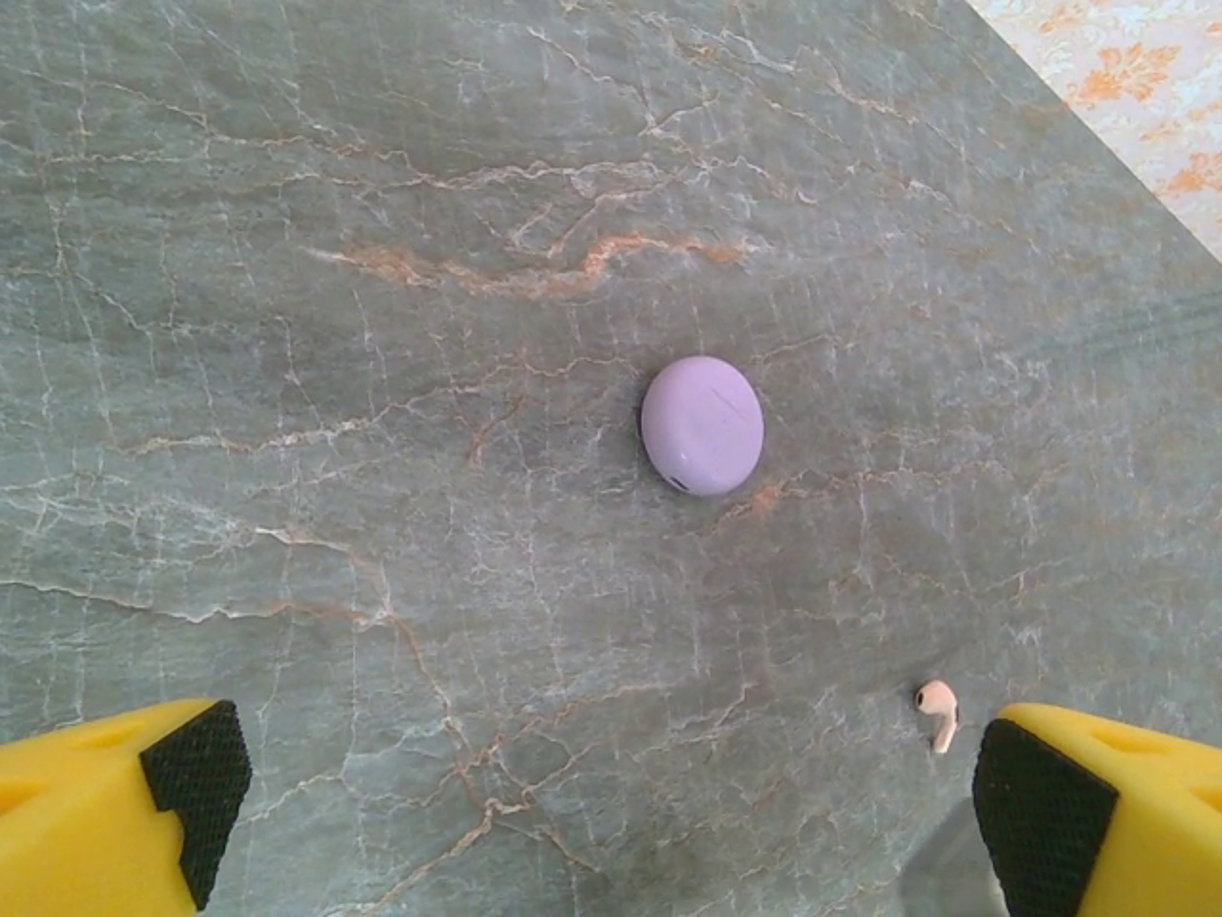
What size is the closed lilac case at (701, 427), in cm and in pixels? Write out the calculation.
True size ≈ 4.9 cm
Opposite edges: (701, 356), (701, 495)
Size in the image = 495 − 356 = 139 px
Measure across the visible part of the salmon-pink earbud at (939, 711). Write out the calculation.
True size ≈ 2.7 cm
Opposite edges: (929, 684), (950, 739)
Size in the image = √((950 − 929)² + (739 − 684)²) = 59 px
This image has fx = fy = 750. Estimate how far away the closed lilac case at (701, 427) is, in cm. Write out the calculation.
Distance from the camera = focal length × true size / size in the image = 750 × 4.9 / 139 = 26.4 cm
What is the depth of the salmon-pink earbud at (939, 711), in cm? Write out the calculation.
Distance from the camera = focal length × true size / size in the image = 750 × 2.7 / 59 = 34.3 cm
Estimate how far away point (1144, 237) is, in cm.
56.8
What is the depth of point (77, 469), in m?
0.172
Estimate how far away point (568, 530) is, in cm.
24.5
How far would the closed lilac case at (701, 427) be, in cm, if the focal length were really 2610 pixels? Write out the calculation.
Distance from the camera = focal length × true size / size in the image = 2610 × 4.9 / 139 = 92.0 cm
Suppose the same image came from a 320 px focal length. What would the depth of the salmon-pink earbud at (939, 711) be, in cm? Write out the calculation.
Distance from the camera = focal length × true size / size in the image = 320 × 2.7 / 59 = 14.6 cm
